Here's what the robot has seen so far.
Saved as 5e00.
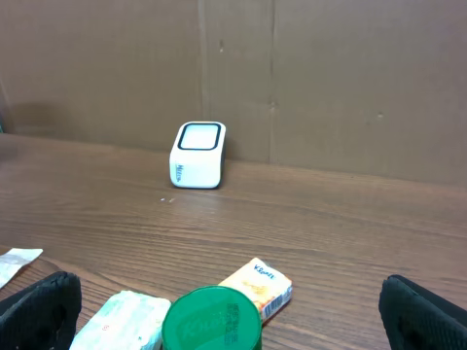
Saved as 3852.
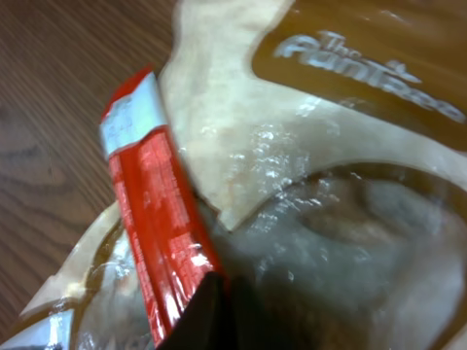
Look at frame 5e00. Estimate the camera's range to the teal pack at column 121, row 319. 11.0 inches
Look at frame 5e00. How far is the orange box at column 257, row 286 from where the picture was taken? 12.3 inches
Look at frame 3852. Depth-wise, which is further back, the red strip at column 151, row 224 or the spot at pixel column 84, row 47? The spot at pixel column 84, row 47
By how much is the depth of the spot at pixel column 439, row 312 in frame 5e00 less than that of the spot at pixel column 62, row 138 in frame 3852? 3.6 inches
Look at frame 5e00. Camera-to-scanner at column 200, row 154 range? 21.3 inches
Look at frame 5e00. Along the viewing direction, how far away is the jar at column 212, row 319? 8.2 inches
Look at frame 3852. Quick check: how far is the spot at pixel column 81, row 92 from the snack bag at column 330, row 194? 5.2 inches
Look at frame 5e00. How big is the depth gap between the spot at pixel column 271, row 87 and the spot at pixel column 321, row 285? 9.7 inches
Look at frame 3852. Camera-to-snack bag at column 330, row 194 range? 4.2 inches
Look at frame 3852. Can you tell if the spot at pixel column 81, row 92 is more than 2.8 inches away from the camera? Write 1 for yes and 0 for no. 1
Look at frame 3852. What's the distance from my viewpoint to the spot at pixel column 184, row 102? 5.0 inches
